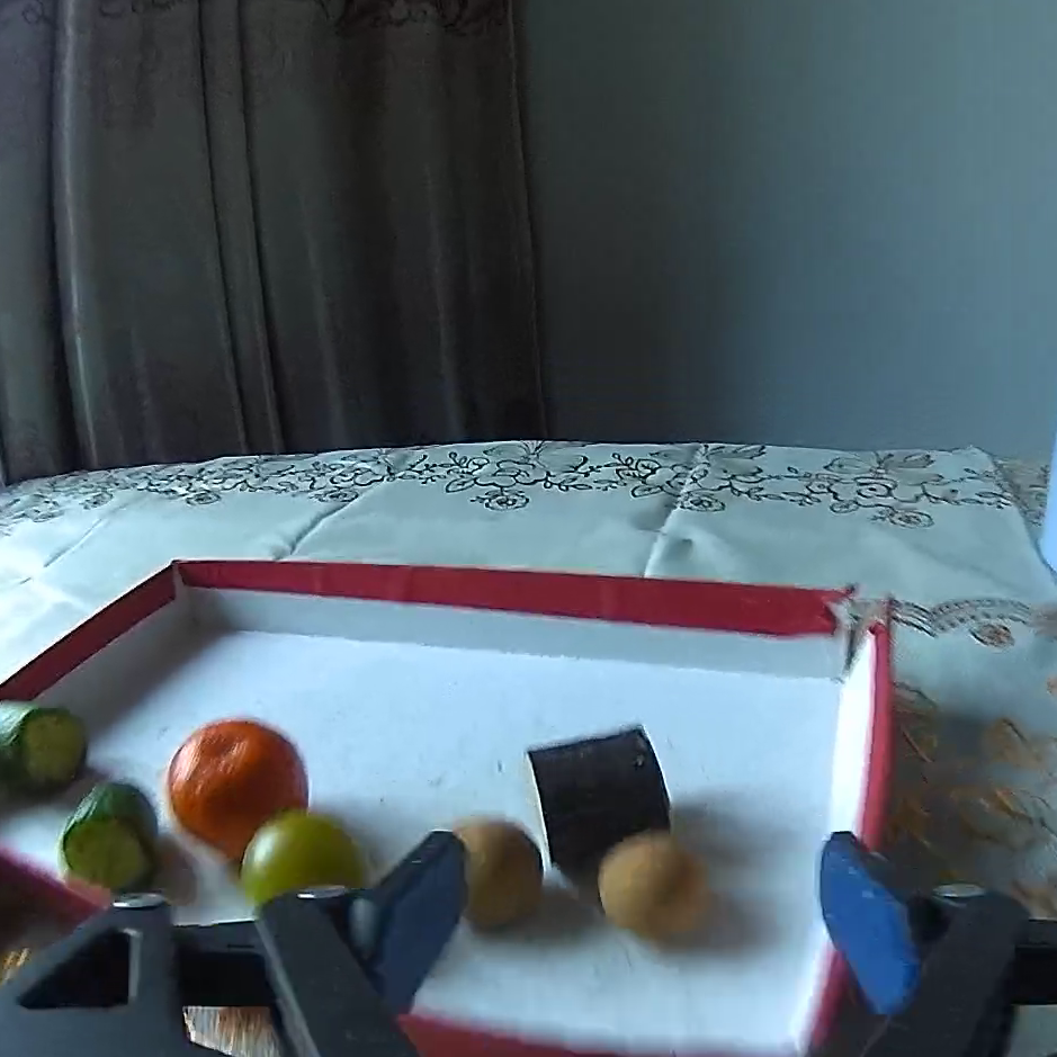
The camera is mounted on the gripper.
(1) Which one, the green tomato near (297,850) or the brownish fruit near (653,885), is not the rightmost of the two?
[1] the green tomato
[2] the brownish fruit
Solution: 1
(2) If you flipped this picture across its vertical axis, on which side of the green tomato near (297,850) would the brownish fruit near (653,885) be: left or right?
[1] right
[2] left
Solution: 2
